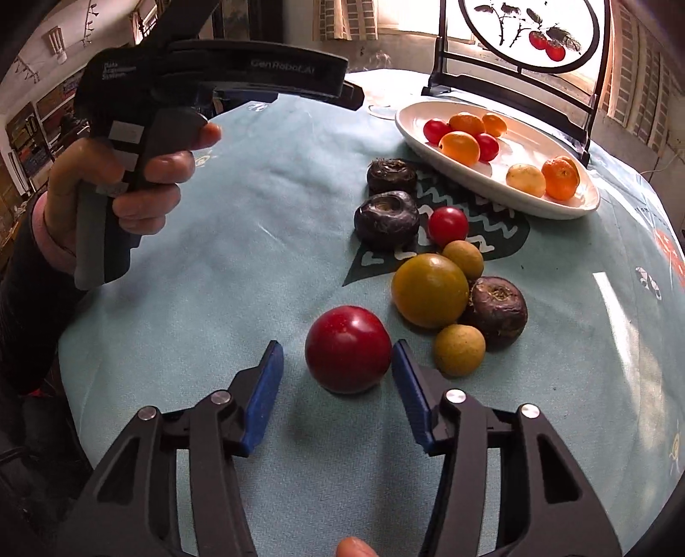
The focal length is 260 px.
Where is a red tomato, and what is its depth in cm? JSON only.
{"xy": [348, 345], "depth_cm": 10.2}
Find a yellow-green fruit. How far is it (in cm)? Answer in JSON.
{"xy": [429, 288], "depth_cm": 11.8}
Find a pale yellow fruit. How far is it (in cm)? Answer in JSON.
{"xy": [460, 345], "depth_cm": 10.7}
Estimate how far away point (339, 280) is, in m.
0.159
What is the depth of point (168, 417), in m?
0.065
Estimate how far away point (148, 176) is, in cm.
10.6
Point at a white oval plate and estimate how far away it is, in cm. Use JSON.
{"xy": [524, 144], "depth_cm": 27.1}
